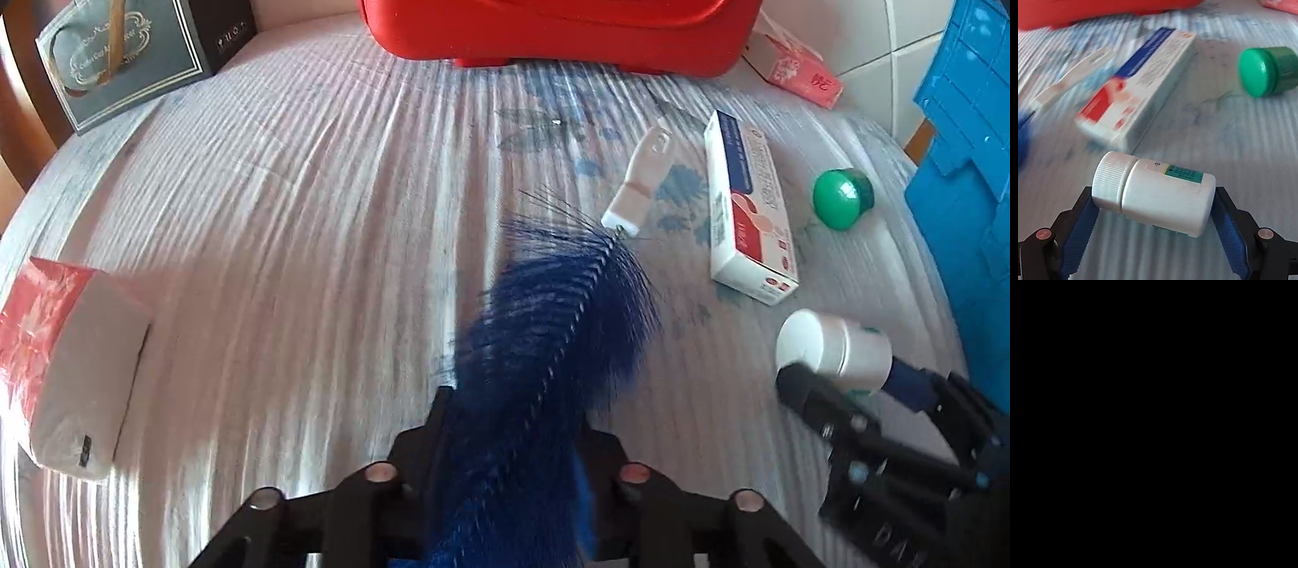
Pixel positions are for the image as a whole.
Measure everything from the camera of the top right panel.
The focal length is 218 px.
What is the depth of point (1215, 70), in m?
0.196
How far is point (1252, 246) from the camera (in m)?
0.066
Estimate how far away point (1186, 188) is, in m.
0.097
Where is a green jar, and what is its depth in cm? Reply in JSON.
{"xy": [1268, 73], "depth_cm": 14.8}
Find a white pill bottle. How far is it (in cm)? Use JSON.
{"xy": [1159, 193], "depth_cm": 9.7}
